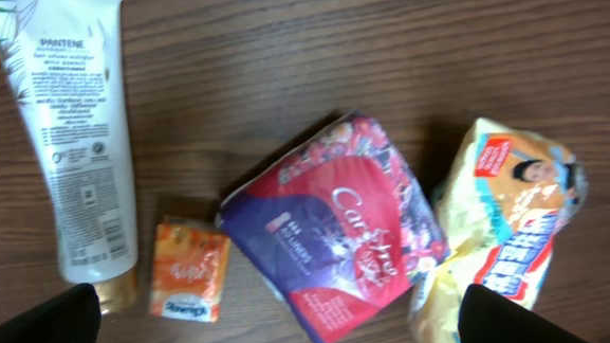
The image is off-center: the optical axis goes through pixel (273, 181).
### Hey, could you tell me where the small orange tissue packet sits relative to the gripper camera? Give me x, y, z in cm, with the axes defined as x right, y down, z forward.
-5.7, 4.5, 24.3

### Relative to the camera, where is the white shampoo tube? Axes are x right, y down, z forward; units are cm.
-12.4, -8.7, 19.0

